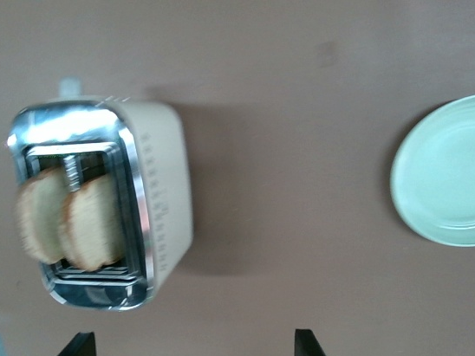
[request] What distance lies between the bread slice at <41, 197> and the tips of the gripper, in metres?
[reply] 0.27 m.
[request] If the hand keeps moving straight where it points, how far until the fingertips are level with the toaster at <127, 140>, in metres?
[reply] 0.19 m.
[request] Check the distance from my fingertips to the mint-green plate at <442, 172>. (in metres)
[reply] 0.44 m.
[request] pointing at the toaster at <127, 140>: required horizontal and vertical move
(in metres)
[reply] Left by 0.08 m, then up by 0.12 m.
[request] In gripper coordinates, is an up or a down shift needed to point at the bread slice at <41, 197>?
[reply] Up.
